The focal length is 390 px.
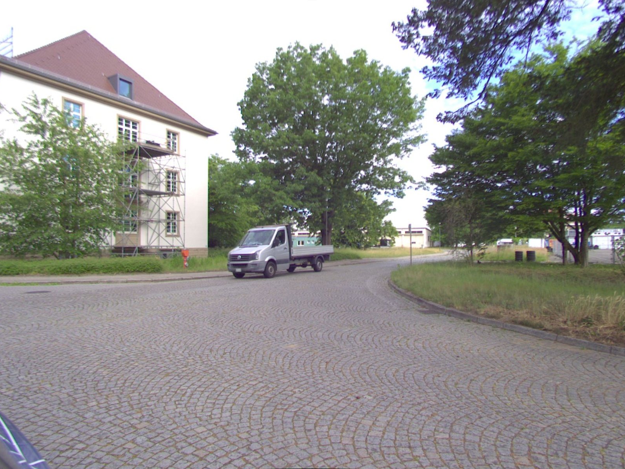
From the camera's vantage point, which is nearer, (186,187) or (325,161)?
(325,161)

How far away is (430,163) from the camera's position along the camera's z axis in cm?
2575

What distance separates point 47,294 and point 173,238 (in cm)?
2246

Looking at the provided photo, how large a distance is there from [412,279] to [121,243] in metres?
24.2

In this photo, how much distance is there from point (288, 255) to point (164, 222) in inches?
657

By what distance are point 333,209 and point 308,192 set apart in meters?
5.98

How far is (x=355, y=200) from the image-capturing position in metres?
38.0

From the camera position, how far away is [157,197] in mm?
32902

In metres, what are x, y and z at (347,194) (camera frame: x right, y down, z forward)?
(2.95, -3.26, 33.07)

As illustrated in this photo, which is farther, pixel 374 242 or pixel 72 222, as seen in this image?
pixel 374 242

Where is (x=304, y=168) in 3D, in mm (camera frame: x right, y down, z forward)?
(-651, -4949, 30176)

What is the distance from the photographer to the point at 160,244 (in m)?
33.1

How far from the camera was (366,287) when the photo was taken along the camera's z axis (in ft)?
48.1

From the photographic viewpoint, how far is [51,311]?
8.90m

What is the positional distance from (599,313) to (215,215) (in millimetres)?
49733

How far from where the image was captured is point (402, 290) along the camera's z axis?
13012 mm

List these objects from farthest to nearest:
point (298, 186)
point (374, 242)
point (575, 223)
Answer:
1. point (374, 242)
2. point (298, 186)
3. point (575, 223)

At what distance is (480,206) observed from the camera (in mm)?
19985

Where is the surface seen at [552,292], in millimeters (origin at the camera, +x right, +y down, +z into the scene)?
(6203, 1445, 10052)

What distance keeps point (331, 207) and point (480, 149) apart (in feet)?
50.0

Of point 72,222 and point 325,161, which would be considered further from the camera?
point 325,161

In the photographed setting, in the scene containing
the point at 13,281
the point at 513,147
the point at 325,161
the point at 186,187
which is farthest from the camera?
the point at 186,187

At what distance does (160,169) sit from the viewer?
3316 centimetres
